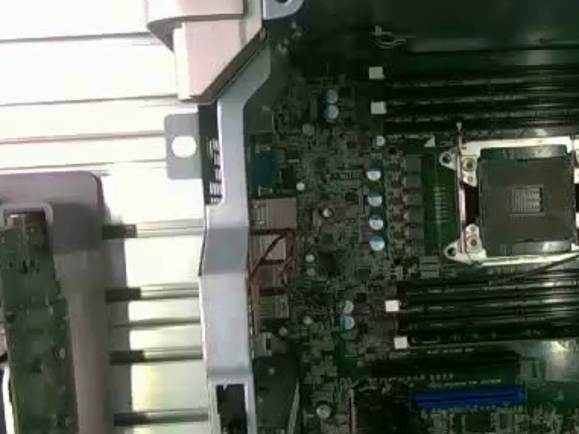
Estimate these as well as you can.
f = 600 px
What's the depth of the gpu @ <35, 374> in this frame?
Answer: 32.7 centimeters.
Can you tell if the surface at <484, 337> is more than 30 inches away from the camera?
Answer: No.
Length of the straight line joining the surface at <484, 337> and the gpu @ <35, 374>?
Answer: 25.1 centimeters.
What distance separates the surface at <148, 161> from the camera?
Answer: 38.6 centimeters.
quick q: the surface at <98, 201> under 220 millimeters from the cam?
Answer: No.
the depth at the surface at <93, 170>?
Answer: 38.9 centimeters.
